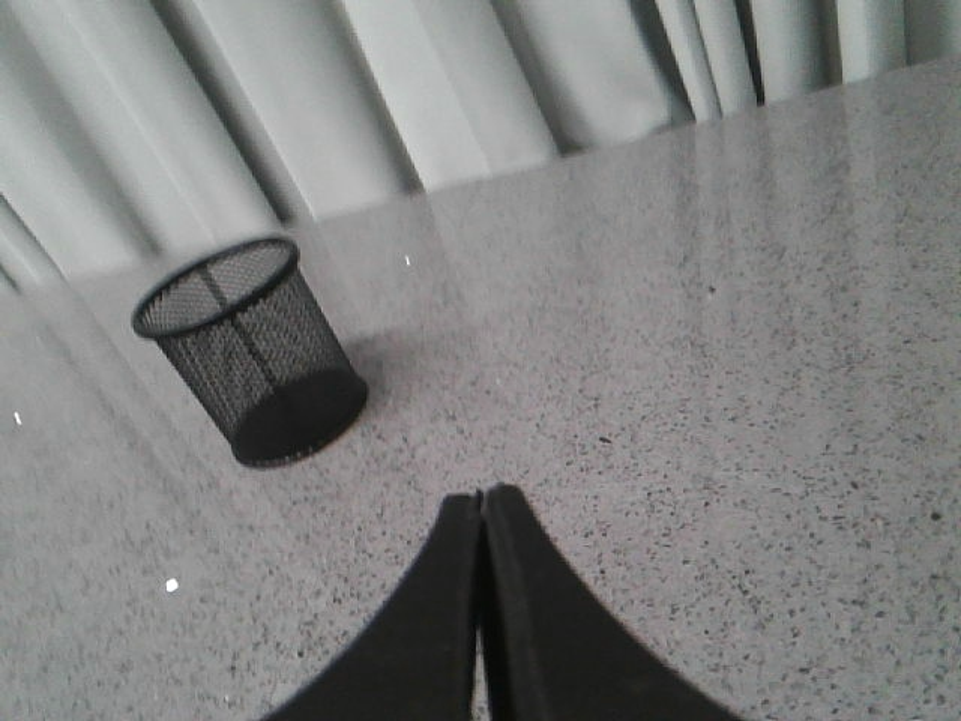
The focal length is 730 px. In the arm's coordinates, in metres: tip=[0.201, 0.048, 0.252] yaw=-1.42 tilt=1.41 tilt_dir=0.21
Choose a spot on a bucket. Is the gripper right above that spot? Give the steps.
Bucket: at (251, 350)
Going straight down, the gripper lands: below the picture
Offset right in the picture ≈ -0.137 m
Offset up in the picture ≈ 0.223 m
Picture right, in the arm's axes = (cos(yaw), sin(yaw)) = (cos(-1.42), sin(-1.42)) = (0.150, -0.989)
Picture up, in the arm's axes = (-sin(yaw), cos(yaw)) = (0.989, 0.150)
Move = offset right · picture right + offset up · picture up = -0.137 · (0.150, -0.989) + 0.223 · (0.989, 0.150) = (0.200, 0.169) m
New position = tip + move = (0.201, 0.048) + (0.200, 0.169) = (0.401, 0.217) m
Distance to move = √(0.200² + 0.169²) = 0.262 m
Lined up (within 0.02 m)? 0.262 ≥ 0.02, so no
